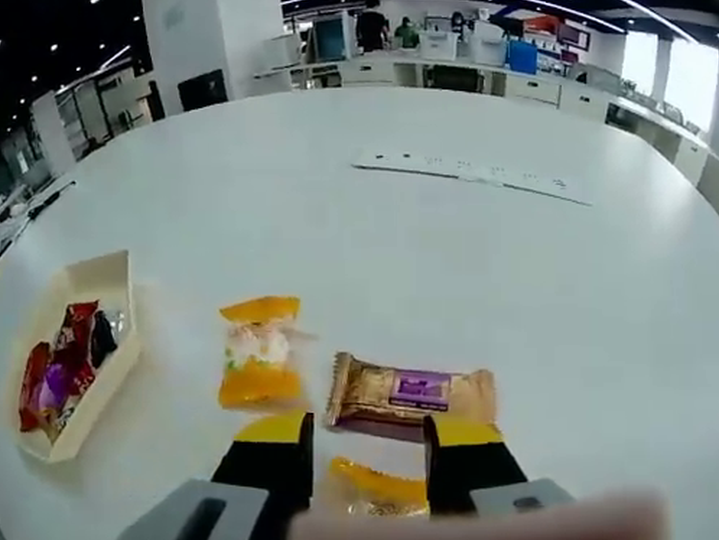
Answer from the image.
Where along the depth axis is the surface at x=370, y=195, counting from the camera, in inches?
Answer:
Around 11.8 inches.
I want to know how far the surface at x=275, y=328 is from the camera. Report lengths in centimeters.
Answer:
I'd say 16.8 centimeters.
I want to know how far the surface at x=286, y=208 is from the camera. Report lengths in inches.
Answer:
It's 11.6 inches away.
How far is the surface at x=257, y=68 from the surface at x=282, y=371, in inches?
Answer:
Best guess: 122.1 inches.
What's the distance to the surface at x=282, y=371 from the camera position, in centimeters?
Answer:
About 14.9 centimeters from the camera.
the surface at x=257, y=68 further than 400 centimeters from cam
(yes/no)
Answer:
No
